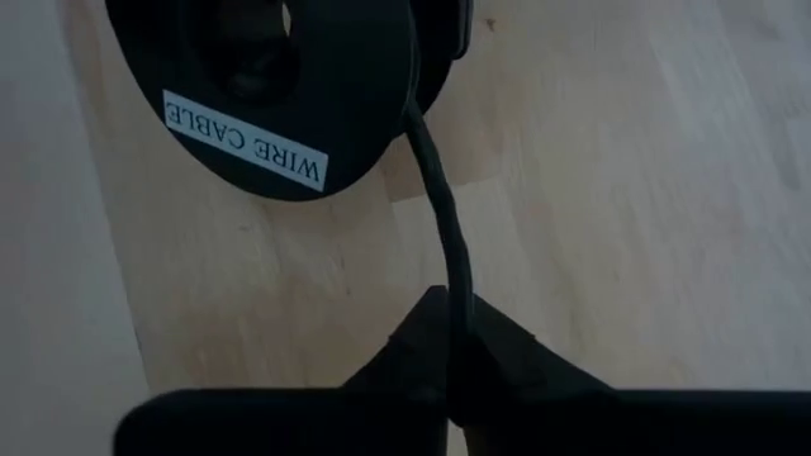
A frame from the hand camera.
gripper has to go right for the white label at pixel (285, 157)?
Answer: no
